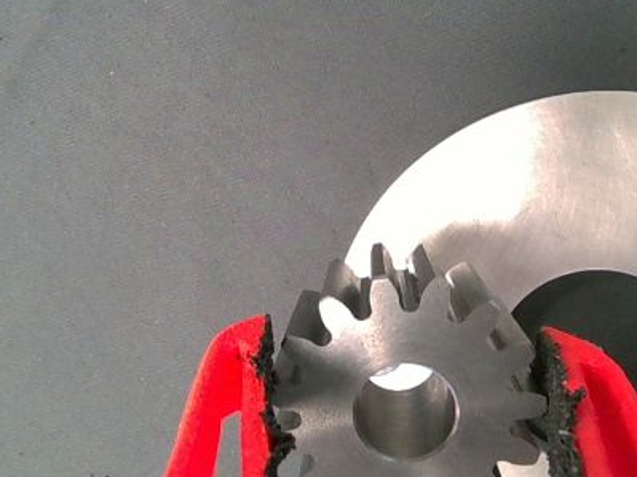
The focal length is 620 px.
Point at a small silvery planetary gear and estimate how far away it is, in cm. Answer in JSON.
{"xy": [401, 398], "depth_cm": 9.7}
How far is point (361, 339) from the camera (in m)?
0.086
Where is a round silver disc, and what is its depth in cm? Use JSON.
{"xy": [553, 187], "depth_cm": 14.9}
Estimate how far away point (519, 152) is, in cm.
15.0
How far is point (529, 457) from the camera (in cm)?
8.8
